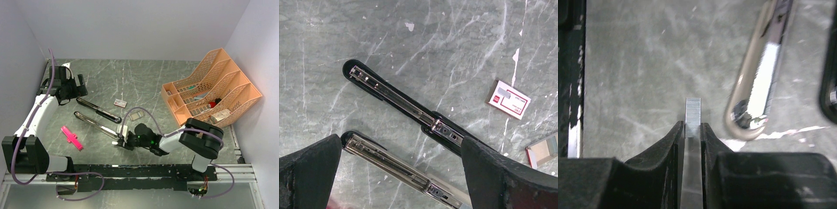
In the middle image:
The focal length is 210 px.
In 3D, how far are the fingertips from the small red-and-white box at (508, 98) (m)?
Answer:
0.24 m
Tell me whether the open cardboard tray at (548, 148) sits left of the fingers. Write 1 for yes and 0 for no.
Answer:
0
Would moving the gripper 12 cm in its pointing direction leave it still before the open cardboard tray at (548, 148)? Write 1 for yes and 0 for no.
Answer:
0
